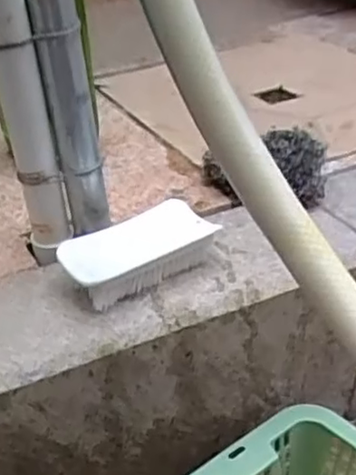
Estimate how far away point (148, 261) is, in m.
0.473
